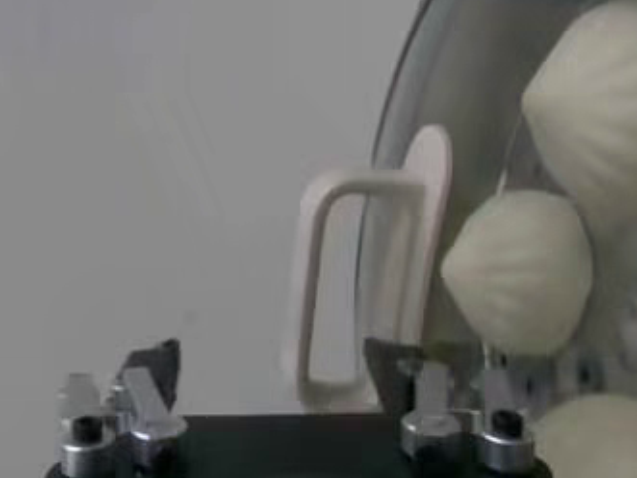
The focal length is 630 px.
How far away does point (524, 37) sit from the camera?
0.952 feet

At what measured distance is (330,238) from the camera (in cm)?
53.1

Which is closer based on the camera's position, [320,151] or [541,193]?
[541,193]

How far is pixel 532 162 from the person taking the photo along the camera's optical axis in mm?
318

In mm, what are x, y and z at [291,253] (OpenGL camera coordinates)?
(-24, -11, -526)

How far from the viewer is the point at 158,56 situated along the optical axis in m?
0.480

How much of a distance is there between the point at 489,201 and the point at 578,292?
61 millimetres

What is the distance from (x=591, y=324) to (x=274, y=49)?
32.0cm

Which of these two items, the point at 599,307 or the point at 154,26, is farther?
the point at 154,26

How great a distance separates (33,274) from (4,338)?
6.0 centimetres

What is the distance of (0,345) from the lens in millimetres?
500

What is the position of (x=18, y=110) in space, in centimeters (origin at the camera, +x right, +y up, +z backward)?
(-23.8, 10.1, -47.1)

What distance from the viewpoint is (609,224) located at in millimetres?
273

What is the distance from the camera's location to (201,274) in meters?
0.516

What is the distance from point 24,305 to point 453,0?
0.403 metres

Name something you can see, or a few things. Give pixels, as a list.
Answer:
- clear glass lid (470, 58)

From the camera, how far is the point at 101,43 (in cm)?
47.1
